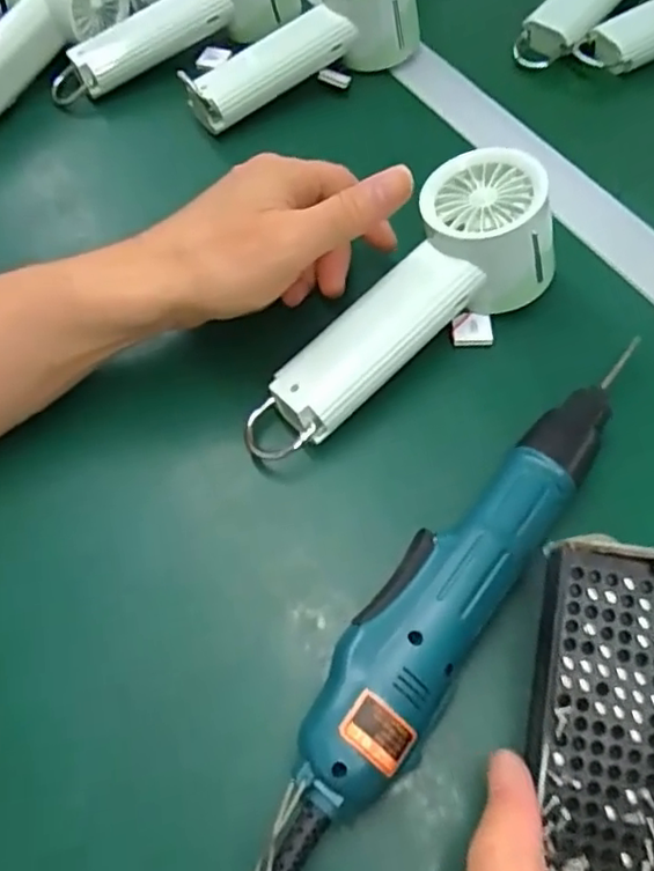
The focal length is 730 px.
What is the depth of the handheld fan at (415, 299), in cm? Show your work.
Edges: (245, 427), (552, 219)
True size: about 18.9 cm
Apparent size = sqrt((552 - 245)^2 + (427 - 219)^2) = 371 px
Depth = focal length * true size / apparent size = 730 * 18.9 / 371 = 37.2 cm
